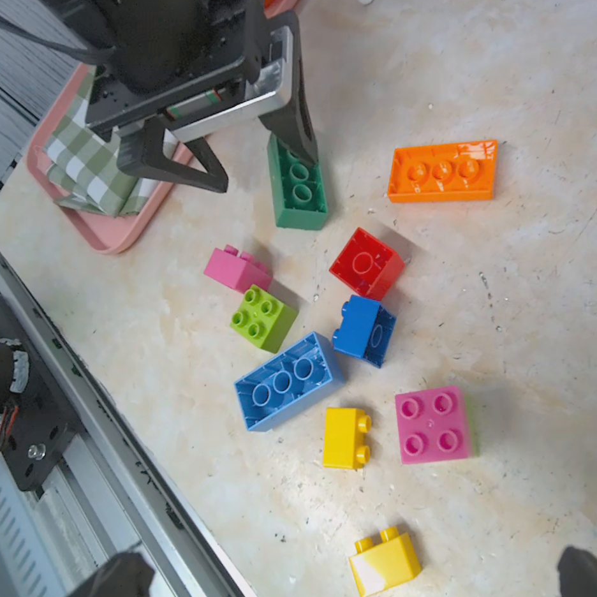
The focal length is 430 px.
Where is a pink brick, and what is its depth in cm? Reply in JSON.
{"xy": [432, 418], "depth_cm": 20.3}
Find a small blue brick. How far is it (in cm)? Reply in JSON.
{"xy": [300, 376], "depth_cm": 25.7}
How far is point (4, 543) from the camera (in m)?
0.35
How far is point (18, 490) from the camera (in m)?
0.35
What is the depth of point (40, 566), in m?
0.32
